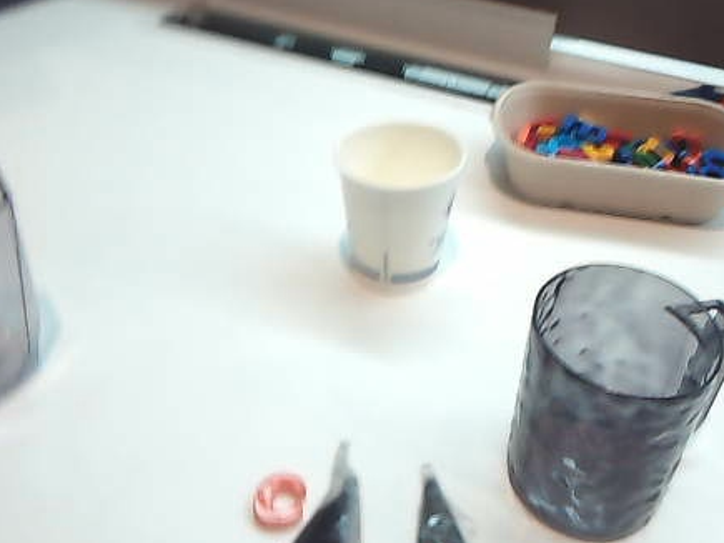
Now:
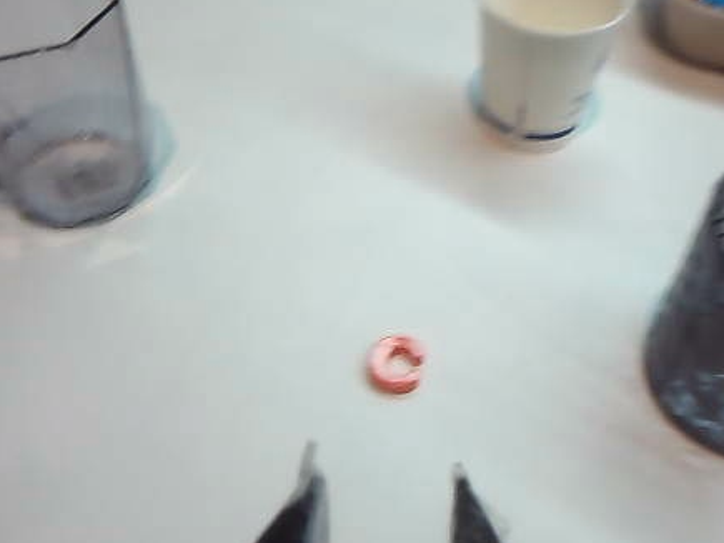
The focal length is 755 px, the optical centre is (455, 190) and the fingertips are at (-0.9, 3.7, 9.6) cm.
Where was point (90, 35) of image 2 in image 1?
out of view
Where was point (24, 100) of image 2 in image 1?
out of view
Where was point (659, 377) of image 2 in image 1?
[519, 475]
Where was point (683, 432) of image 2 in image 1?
[545, 524]
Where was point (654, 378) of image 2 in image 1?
[516, 478]
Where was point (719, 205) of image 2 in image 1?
[545, 313]
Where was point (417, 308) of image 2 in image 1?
[297, 446]
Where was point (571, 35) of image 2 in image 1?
[418, 188]
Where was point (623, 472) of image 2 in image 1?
out of view
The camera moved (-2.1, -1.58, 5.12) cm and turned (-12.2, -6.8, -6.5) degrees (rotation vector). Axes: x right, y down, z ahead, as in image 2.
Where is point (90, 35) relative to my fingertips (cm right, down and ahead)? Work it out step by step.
Same point in image 1: out of view, so can't triangulate
Depth ≈ 27.8 cm
Right of the camera = (x - centre x) · depth / focal length = (90 - 455) · 27.8 / 755 = -13.4 cm
Down from the camera = (y - centre y) · depth / focal length = (35 - 190) · 27.8 / 755 = -5.7 cm
Offset = (right, down, depth) - fingertips = (-13.4, -5.7, 27.8) - (-0.9, 3.7, 9.6) = (-12.5, -9.4, 18.2) cm
Between the fingers? no
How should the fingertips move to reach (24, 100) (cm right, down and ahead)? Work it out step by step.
Same point in image 1: out of view, so can't triangulate
Depth ≈ 27.8 cm
Right of the camera = (x - centre x) · depth / focal length = (24 - 455) · 27.8 / 755 = -15.9 cm
Down from the camera = (y - centre y) · depth / focal length = (100 - 190) · 27.8 / 755 = -3.3 cm
Offset = (right, down, depth) - fingertips = (-15.9, -3.3, 27.8) - (-0.9, 3.7, 9.6) = (-15.0, -7.0, 18.2) cm
Between the fingers? no
